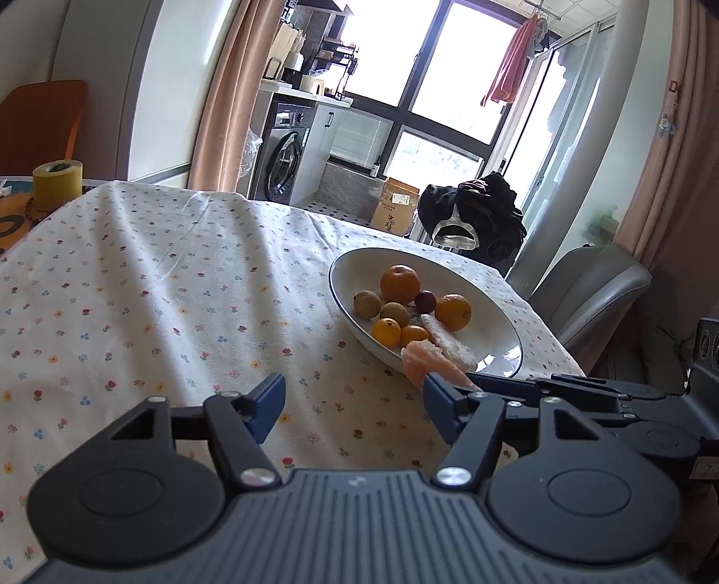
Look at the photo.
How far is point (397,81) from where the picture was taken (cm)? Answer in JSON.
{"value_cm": 235.2}

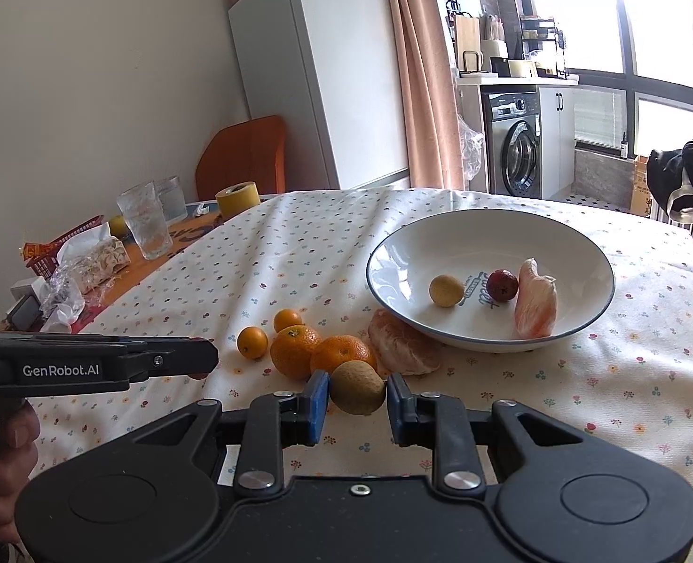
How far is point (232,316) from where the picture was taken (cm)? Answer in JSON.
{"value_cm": 31.6}

